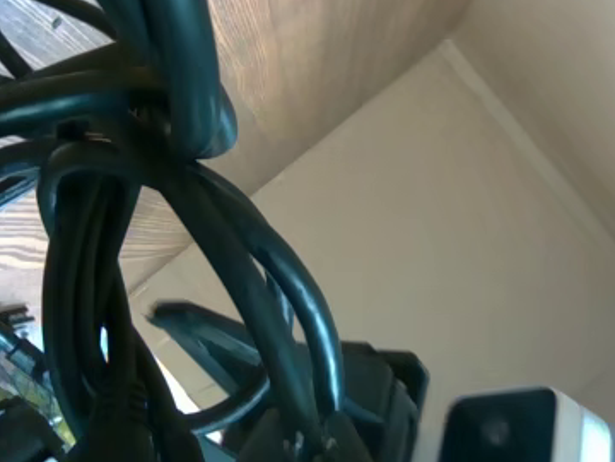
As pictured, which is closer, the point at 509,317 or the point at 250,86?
the point at 250,86

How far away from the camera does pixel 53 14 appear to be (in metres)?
0.261

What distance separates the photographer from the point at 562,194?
995 millimetres

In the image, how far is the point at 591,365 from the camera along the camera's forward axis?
98.8 centimetres

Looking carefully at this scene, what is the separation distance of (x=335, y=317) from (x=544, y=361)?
15.15 inches

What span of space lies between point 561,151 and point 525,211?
0.120 metres

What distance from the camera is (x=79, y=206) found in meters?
0.106

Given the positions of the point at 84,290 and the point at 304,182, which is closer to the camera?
the point at 84,290

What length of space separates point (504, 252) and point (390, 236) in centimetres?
20.8

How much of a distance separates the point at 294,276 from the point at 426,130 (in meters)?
0.955

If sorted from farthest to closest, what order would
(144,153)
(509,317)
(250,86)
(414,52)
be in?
(509,317), (414,52), (250,86), (144,153)

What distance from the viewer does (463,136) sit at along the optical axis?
1003 mm

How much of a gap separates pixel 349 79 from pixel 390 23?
11.8cm

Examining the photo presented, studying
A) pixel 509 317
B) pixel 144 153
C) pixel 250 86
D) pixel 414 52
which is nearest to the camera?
pixel 144 153

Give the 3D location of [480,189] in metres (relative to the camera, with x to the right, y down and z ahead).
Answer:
(0.313, -0.075, 0.999)

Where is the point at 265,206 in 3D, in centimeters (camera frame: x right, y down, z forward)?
(-7.6, -4.5, 100.9)

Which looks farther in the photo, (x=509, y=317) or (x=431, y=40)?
(x=509, y=317)

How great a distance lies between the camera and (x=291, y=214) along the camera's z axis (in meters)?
1.006

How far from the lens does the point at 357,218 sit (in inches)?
39.47

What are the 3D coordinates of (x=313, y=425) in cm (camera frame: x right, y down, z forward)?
(0.1, 3.0, 8.5)

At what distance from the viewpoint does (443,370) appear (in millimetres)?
993

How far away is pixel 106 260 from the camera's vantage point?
0.111 metres

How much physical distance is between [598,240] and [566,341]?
0.626ft
